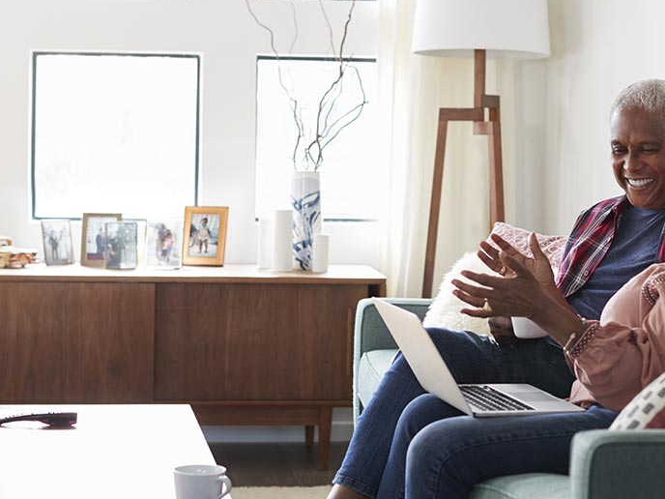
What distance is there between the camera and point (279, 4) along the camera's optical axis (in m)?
4.03

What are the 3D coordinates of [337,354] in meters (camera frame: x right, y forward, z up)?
(0.02, 3.64, -0.35)

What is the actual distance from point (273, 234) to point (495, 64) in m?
1.06

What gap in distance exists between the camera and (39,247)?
4.00 meters

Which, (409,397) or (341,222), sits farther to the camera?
(341,222)

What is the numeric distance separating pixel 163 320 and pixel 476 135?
51.3 inches

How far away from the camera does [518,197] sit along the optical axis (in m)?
4.11

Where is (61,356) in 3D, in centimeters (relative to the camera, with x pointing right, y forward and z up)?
(-87, 351, -34)

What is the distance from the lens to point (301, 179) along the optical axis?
3.76 metres

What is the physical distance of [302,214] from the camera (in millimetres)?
3750

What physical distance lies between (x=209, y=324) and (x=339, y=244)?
28.6 inches

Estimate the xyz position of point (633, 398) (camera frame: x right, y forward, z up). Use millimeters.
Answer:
(486, 1744, -241)

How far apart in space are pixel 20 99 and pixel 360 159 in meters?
1.26

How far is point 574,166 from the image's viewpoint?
147 inches

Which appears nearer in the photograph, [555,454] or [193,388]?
[555,454]

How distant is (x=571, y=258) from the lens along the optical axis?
2565 millimetres

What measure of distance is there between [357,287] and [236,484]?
756 mm

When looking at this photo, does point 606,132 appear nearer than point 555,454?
No

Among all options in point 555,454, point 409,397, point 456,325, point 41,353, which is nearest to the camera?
point 555,454

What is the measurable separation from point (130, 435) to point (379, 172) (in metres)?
1.96

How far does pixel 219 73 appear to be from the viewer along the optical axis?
13.2ft

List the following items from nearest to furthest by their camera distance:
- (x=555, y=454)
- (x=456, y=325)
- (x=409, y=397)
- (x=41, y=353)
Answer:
(x=555, y=454)
(x=409, y=397)
(x=456, y=325)
(x=41, y=353)

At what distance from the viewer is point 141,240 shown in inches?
157
